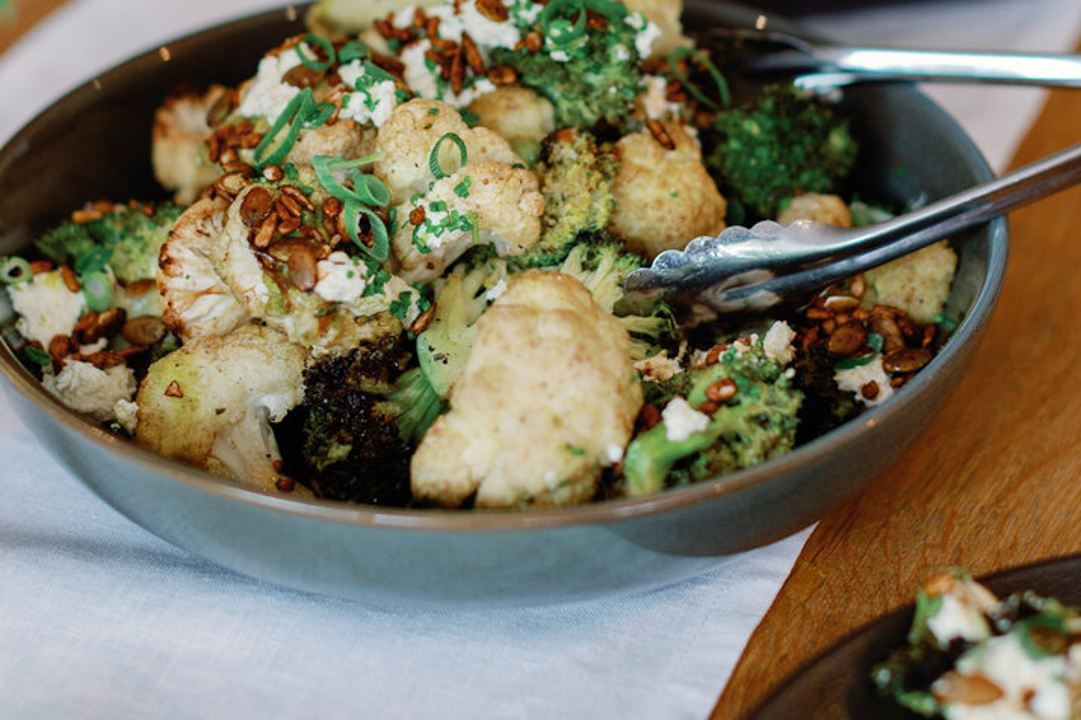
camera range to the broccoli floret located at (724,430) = 65 centimeters
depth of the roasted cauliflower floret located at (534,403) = 64 centimeters
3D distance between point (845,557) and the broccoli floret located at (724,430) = 8 centimeters
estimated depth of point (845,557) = 71 centimeters
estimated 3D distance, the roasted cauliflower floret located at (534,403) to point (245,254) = 9 centimeters
